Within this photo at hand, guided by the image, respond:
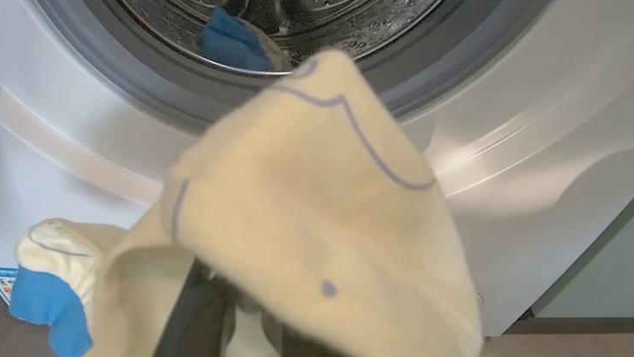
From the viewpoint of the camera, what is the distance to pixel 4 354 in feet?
1.567

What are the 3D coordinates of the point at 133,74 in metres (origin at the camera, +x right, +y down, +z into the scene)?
(-0.125, -0.071, 0.273)

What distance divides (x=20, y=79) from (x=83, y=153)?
0.231 ft

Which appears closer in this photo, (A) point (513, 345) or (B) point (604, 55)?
(B) point (604, 55)

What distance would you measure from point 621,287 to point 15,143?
59.2 cm

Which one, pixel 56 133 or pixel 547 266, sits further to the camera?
pixel 547 266

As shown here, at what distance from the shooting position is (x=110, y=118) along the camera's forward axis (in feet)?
0.963

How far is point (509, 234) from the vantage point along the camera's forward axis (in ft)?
1.309

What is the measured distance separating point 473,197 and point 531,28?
0.134 metres

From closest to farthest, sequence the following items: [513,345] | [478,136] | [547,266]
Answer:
1. [478,136]
2. [547,266]
3. [513,345]

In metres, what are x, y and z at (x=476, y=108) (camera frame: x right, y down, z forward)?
(0.113, -0.050, 0.319)

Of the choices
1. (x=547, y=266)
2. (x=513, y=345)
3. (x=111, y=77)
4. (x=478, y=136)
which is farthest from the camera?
(x=513, y=345)

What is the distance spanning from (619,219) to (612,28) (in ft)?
0.623

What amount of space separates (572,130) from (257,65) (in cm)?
25.1

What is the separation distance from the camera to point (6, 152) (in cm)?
28.7

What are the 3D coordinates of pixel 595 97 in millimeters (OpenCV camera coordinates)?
(183, -54, 303)

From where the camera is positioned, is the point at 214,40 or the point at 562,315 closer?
the point at 214,40

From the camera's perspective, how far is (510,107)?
319 mm

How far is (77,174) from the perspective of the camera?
308 millimetres

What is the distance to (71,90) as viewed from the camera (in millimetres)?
274

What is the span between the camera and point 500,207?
1.212ft

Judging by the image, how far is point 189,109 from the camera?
299 mm

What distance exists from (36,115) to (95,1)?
0.100 m
